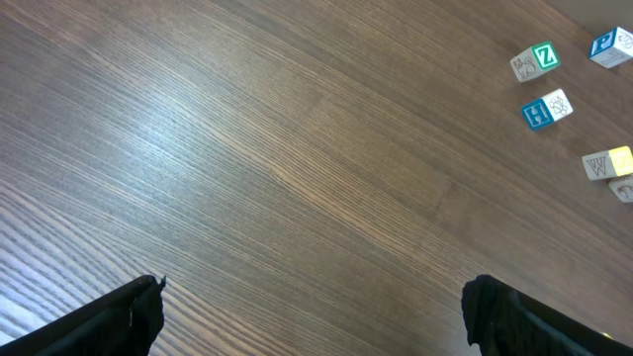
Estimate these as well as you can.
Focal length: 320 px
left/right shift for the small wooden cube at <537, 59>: right: 24.5 cm
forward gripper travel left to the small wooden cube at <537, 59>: 30.7 cm
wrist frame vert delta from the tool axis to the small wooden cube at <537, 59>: up: 3.5 cm
